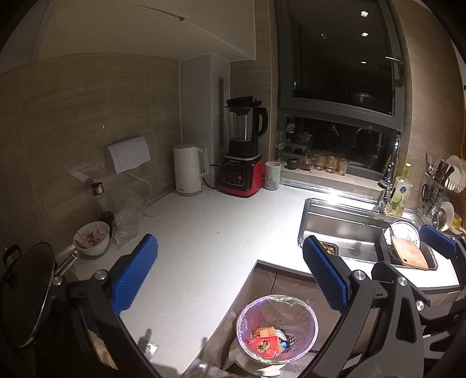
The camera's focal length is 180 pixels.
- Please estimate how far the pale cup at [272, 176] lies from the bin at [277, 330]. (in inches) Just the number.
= 30
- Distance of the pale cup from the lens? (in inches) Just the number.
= 36
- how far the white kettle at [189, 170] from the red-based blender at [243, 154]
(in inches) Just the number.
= 11
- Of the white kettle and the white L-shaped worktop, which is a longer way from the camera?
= white kettle
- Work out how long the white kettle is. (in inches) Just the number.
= 10
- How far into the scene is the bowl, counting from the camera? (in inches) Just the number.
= 20
